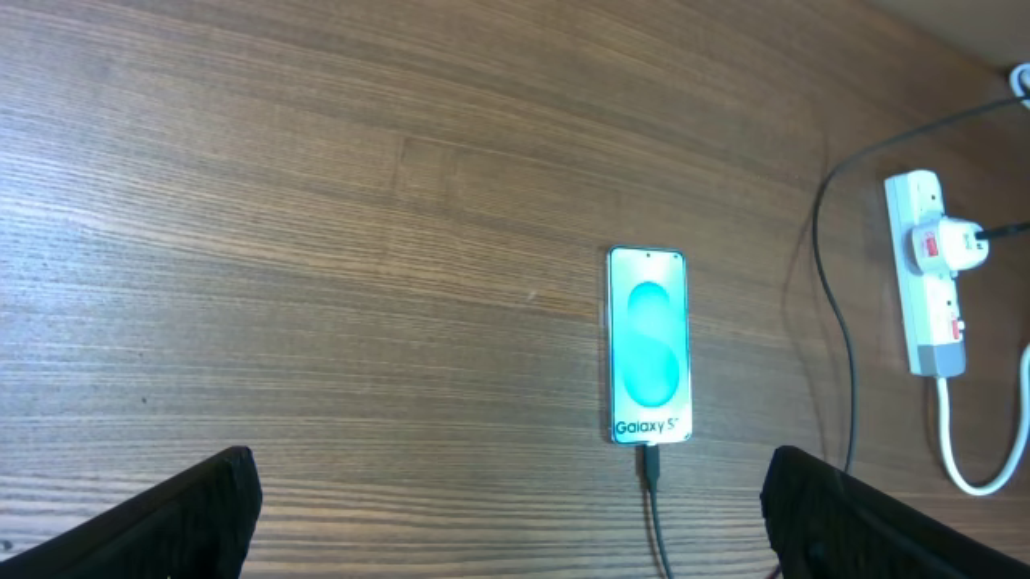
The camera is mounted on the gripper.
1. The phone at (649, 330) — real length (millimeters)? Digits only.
145
